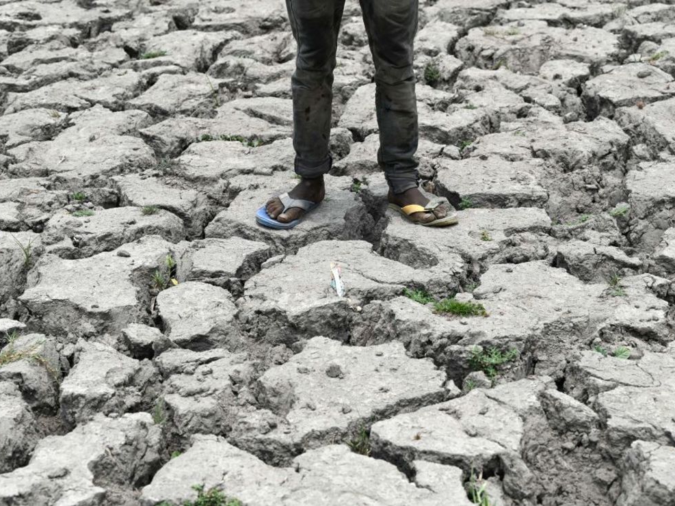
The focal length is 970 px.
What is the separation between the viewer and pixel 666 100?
5.10 metres

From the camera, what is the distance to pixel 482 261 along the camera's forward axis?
147 inches

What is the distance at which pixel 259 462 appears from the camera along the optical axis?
272 cm

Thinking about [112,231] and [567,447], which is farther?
[112,231]

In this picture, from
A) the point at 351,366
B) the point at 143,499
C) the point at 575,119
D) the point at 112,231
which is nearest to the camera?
the point at 143,499

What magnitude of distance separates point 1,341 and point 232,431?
3.17 ft

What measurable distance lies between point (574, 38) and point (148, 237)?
325 cm

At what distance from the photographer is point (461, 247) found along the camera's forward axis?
149 inches

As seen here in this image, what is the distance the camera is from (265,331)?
341cm

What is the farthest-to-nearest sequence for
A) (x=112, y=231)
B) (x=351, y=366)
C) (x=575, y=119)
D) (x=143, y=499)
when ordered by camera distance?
(x=575, y=119), (x=112, y=231), (x=351, y=366), (x=143, y=499)

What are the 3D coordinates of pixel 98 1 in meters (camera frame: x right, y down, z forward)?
(-1.69, -1.78, 6.91)

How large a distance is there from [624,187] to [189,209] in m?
1.93

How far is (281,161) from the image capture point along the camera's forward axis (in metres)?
4.68

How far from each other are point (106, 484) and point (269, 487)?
470 mm

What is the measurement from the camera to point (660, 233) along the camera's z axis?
4.00m

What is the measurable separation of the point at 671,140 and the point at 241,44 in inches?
111

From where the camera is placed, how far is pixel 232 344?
132 inches

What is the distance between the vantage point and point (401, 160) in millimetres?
3978

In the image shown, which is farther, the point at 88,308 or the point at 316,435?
the point at 88,308

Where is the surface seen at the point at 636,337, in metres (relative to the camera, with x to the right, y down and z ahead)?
(1.01, 0.28, 3.28)

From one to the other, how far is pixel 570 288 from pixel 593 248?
33 centimetres

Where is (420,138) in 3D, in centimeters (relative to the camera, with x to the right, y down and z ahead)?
(42, -57, 489)

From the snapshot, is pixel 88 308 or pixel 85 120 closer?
pixel 88 308
